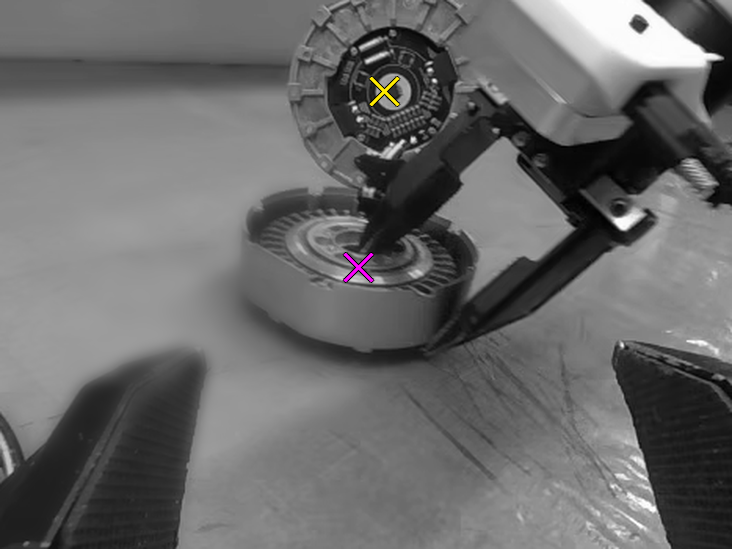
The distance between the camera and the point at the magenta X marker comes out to 9.2 in.
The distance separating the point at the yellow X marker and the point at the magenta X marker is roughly 2.7 in.
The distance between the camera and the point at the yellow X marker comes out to 9.4 in.
